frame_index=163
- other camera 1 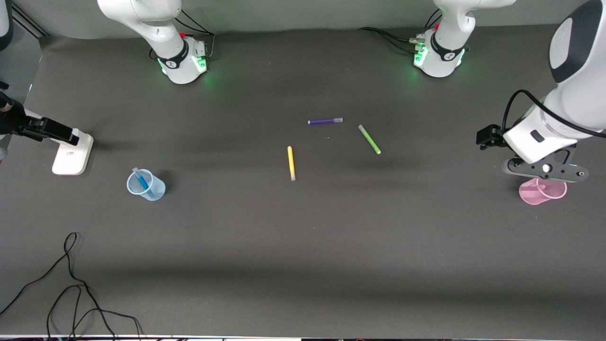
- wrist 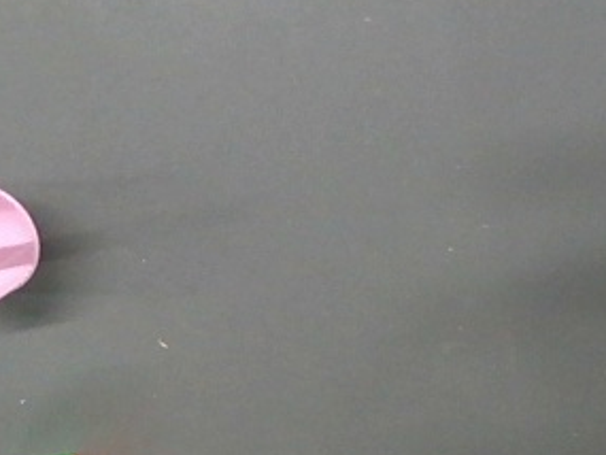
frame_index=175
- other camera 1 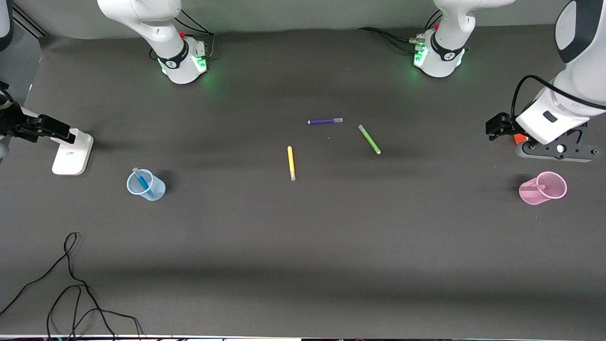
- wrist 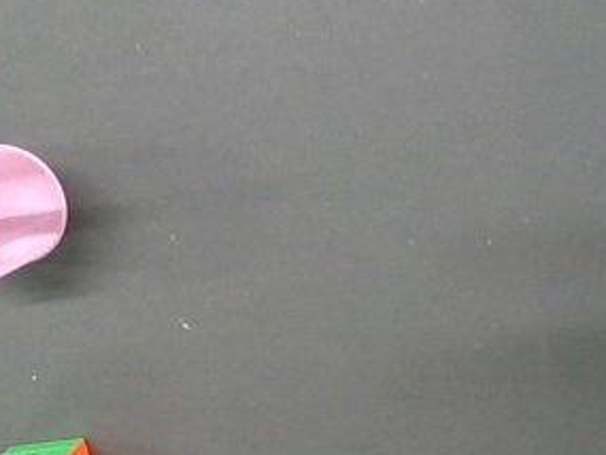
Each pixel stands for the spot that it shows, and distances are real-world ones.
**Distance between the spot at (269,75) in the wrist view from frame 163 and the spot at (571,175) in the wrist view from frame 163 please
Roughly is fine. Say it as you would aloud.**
two hundred two millimetres

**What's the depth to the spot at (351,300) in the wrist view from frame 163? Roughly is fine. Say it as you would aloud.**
five hundred sixty-four millimetres

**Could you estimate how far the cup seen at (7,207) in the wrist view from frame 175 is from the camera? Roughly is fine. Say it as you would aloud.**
five hundred sixteen millimetres

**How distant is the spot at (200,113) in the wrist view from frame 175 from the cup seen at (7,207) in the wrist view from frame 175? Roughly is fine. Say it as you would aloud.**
one hundred thirty millimetres

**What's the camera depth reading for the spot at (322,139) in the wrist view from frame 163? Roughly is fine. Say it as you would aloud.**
five hundred thirty-five millimetres

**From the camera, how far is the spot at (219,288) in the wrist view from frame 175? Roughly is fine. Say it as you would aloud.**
five hundred sixty-eight millimetres

